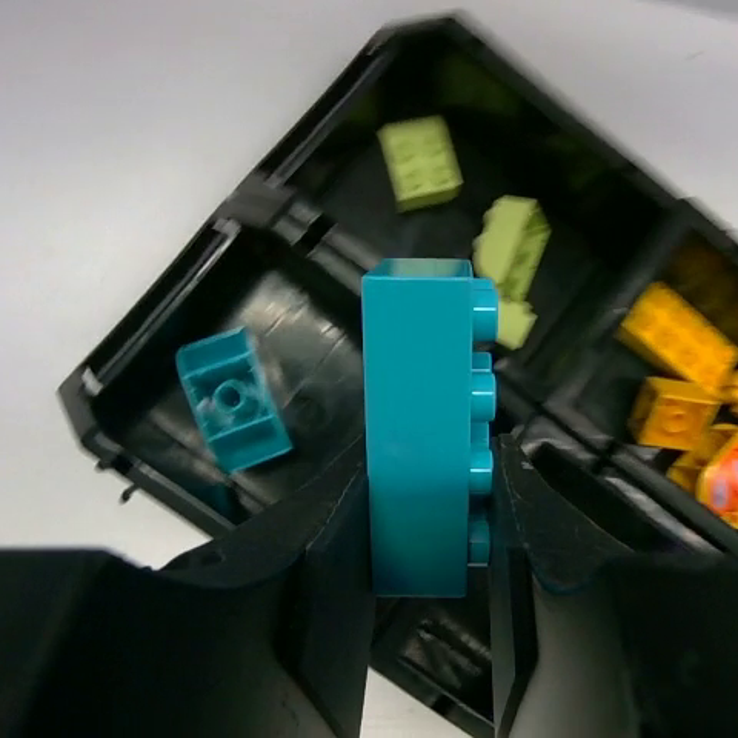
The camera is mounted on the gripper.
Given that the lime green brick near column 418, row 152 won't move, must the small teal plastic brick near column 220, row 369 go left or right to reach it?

right

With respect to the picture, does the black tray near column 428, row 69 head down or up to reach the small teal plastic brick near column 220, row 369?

down

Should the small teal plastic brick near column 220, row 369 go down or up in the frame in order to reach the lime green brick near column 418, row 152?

up

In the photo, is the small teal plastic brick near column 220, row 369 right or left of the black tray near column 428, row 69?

left

